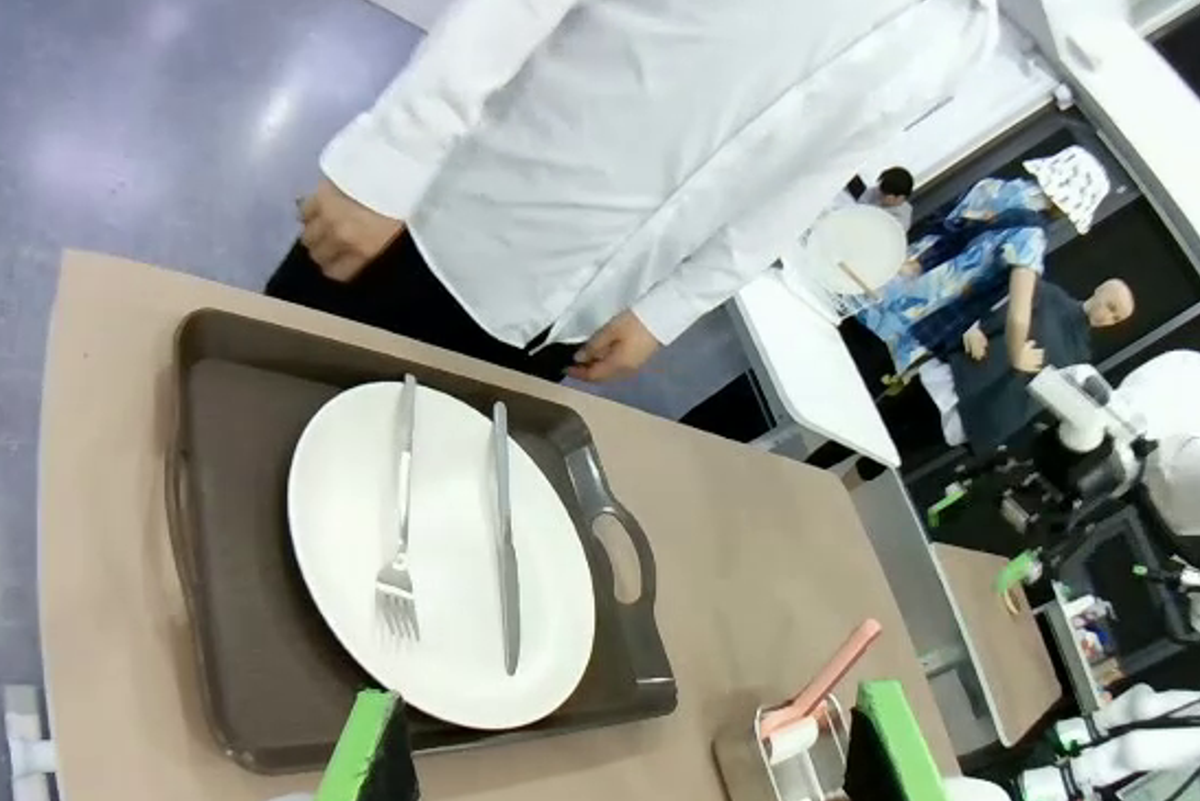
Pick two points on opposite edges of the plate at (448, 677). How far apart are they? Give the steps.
Real size ≈ 25.4 cm
Edges: (330, 401), (552, 712)
Apparent size = √((552 - 330)² + (712 - 401)²) = 382 px
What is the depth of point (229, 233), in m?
1.47
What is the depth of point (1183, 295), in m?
3.57
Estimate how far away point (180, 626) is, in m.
0.37
